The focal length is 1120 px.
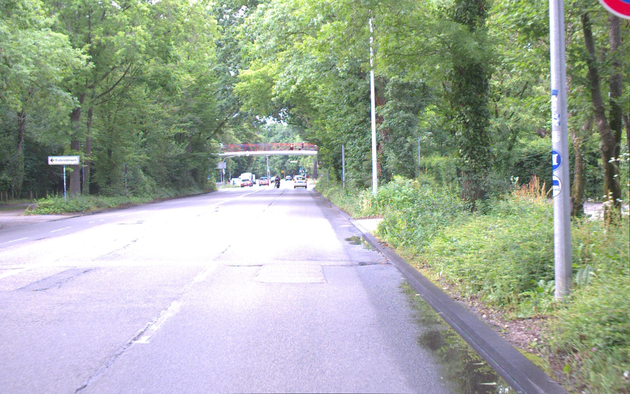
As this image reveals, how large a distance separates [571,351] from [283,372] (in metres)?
2.19

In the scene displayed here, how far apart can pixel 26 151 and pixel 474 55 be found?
57402 millimetres

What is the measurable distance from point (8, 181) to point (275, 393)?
225 ft

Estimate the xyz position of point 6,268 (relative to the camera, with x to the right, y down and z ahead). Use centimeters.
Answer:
(-509, 124, 1864)

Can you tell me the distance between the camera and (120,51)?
199ft

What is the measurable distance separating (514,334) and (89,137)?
169ft

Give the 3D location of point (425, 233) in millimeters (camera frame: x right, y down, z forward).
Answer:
(1871, 660, 18620)

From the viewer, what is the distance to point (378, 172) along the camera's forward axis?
44033mm

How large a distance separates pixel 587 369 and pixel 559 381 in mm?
205

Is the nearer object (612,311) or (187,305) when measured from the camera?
(612,311)

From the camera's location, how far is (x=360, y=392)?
7776 mm

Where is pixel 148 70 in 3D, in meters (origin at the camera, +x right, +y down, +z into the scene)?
(-9.92, -7.37, 67.88)

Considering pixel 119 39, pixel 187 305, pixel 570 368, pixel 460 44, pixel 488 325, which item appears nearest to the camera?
pixel 570 368

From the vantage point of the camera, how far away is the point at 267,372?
8585 mm

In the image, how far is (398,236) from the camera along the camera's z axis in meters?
21.3

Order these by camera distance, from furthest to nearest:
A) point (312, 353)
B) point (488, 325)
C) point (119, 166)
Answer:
point (119, 166), point (488, 325), point (312, 353)

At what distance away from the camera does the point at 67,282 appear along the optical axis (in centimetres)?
1559

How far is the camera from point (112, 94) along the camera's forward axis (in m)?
65.9

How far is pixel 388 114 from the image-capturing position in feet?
141

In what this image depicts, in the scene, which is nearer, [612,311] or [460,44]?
[612,311]

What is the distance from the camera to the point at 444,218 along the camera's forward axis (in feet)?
60.0

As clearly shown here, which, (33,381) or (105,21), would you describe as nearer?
(33,381)

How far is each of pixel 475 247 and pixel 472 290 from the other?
63.9 inches
